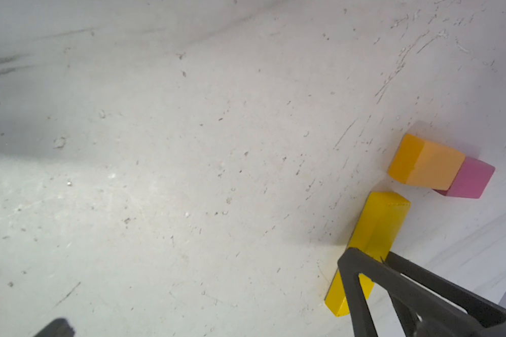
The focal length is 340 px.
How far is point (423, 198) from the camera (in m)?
0.276
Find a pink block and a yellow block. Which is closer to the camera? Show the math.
Pink block: at (473, 176), depth ≈ 26.9 cm
Yellow block: at (426, 165), depth ≈ 22.5 cm
Comparison: 22.5 < 26.9
Answer: yellow block
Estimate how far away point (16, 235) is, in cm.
12.8
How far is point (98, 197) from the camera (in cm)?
13.8
